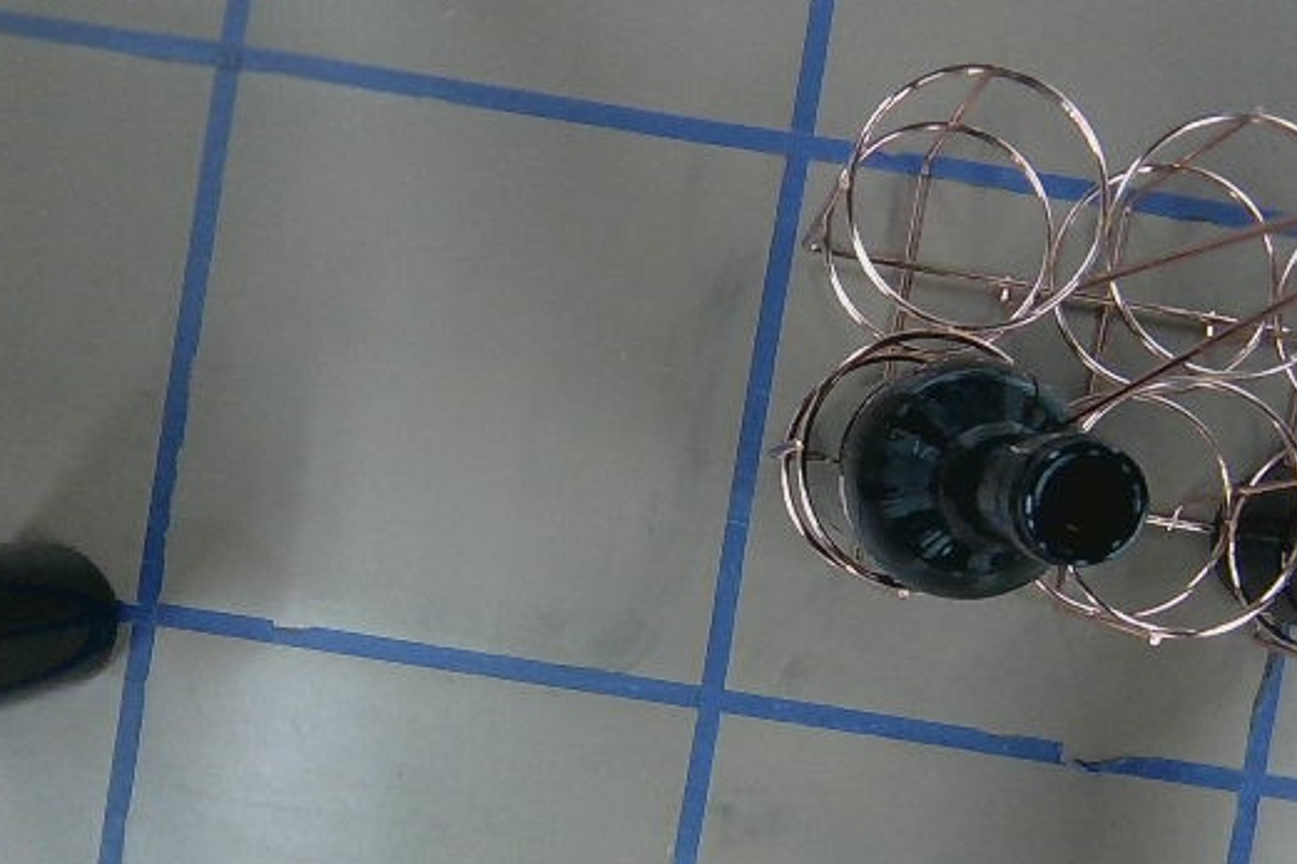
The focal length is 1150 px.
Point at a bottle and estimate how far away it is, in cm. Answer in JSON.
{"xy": [974, 491], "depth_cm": 29.5}
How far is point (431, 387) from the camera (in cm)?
49.1
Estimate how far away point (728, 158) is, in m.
0.488
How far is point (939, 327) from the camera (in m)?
0.473
